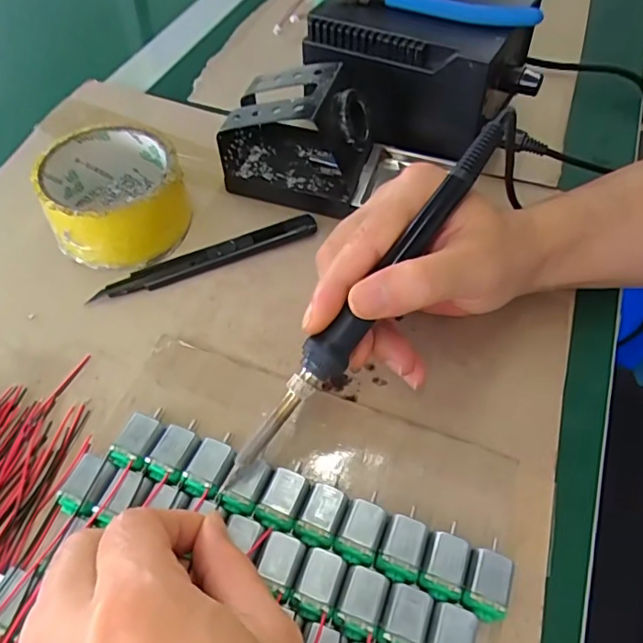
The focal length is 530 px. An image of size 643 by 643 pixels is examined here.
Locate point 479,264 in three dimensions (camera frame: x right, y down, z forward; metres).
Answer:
(0.071, -0.026, 0.238)

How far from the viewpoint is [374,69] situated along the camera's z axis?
37.0cm

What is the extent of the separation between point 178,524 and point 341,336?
0.336 feet

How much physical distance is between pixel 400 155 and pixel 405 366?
192 mm

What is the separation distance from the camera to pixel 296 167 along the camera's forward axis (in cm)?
40.2

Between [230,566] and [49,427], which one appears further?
[49,427]

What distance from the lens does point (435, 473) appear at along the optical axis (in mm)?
271

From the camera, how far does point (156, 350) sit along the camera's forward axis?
30.5 centimetres

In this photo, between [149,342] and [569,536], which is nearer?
[569,536]

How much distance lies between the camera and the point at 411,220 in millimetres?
252

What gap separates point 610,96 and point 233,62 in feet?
1.074

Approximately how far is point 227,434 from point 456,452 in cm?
11.9

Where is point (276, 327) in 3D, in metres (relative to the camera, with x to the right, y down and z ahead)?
(-0.027, 0.004, 0.317)

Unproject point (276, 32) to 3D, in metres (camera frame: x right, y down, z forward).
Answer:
(-0.042, -0.274, 0.505)

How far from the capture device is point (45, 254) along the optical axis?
33.9 cm

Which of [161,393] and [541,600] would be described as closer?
[541,600]

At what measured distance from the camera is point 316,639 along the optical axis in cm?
21.6

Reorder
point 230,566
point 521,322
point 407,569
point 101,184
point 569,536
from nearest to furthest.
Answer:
point 230,566 → point 407,569 → point 569,536 → point 521,322 → point 101,184

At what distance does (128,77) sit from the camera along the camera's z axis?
1.168 metres

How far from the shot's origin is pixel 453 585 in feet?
0.745

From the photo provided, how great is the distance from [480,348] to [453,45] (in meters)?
0.196

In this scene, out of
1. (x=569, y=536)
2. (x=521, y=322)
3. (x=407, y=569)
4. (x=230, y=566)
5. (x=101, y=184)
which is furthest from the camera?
(x=101, y=184)
